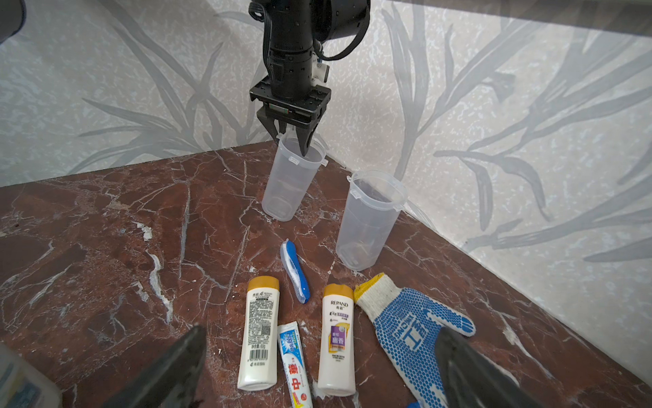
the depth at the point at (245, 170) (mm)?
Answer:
555 mm
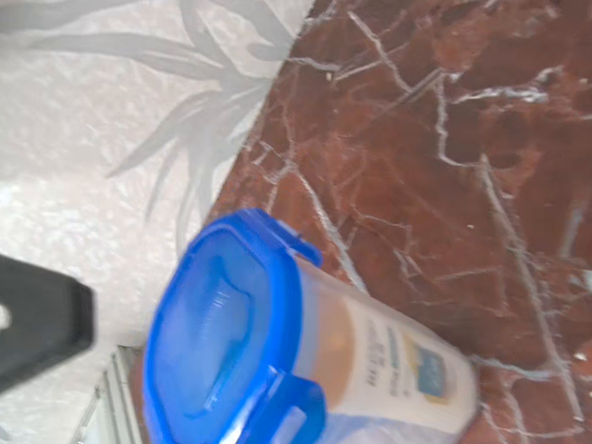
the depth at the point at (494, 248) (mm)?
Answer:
229 mm
